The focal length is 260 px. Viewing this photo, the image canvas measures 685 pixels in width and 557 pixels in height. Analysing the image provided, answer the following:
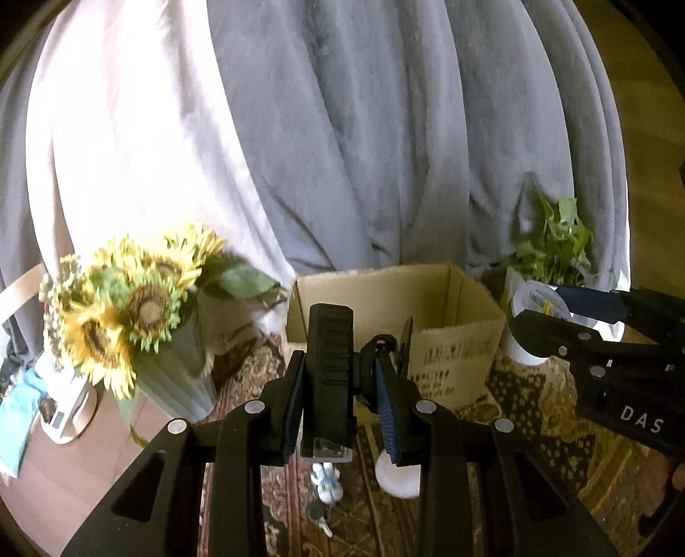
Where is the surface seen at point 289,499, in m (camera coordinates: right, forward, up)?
(-0.055, 0.218, -0.229)

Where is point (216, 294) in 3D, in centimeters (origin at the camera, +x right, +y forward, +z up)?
(-19.7, 39.0, -0.6)

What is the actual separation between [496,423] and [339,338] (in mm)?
72

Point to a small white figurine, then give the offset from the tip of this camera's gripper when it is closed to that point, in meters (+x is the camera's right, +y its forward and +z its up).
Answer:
(328, 480), offset (-0.012, 0.093, -0.163)

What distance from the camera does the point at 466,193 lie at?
0.332m

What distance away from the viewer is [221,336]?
44.7 centimetres

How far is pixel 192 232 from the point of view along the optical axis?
0.871ft

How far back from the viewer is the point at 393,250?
41.2 centimetres

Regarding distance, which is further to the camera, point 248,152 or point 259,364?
point 259,364

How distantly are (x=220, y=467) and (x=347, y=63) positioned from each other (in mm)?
387

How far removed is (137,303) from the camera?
186 mm

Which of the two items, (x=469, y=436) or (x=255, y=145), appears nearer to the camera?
(x=469, y=436)

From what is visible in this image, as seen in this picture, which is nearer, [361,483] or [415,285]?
[361,483]

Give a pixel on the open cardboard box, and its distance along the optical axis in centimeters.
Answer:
(454, 339), 23.7 centimeters

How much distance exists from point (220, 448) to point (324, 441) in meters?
0.045

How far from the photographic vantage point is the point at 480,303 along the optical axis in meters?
0.291

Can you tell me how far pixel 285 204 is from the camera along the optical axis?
38.1 centimetres

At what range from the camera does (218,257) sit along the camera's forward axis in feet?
1.178

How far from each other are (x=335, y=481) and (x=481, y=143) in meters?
0.517
